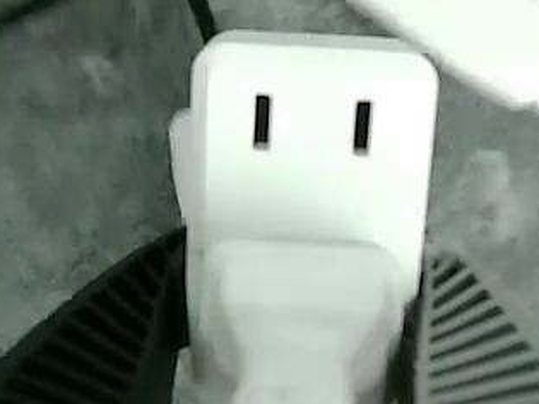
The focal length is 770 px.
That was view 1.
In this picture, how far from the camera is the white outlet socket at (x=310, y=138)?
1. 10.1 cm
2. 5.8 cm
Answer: 1
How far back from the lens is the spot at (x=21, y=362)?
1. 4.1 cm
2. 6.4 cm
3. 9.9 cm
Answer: 3
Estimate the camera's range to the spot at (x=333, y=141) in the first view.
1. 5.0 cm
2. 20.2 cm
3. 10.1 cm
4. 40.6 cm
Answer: 3
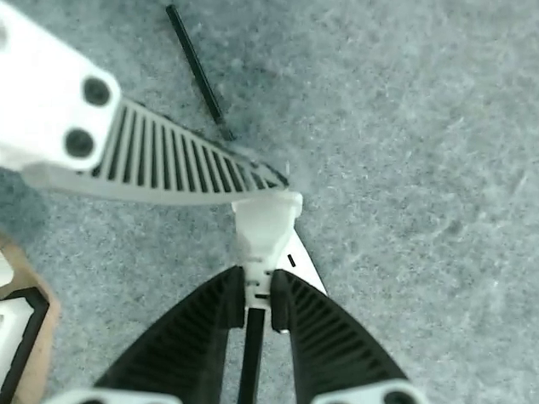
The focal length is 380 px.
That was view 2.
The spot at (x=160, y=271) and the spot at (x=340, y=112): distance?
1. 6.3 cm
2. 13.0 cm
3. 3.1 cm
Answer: 2
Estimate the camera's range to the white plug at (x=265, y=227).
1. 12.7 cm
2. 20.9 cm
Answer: 1
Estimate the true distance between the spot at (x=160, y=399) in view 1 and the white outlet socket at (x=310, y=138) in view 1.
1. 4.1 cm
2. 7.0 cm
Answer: 1
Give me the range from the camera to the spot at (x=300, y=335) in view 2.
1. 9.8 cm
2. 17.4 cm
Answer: 1
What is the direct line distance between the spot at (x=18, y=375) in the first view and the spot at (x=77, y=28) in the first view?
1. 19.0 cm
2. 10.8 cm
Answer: 2
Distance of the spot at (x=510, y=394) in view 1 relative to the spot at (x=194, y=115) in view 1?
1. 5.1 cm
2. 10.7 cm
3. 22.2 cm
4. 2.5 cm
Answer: 1
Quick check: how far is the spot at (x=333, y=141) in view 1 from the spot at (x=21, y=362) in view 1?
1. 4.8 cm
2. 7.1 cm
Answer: 1
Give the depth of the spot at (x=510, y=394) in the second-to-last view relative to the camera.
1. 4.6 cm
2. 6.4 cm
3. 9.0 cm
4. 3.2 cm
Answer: 3
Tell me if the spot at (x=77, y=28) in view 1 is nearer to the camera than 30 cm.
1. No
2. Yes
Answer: 2
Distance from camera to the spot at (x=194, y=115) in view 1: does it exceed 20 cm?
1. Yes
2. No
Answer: 2
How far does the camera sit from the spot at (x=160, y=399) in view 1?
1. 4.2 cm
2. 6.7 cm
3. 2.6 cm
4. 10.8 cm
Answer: 4
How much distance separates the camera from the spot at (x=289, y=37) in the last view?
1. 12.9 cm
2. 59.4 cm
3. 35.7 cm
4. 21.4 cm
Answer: 4
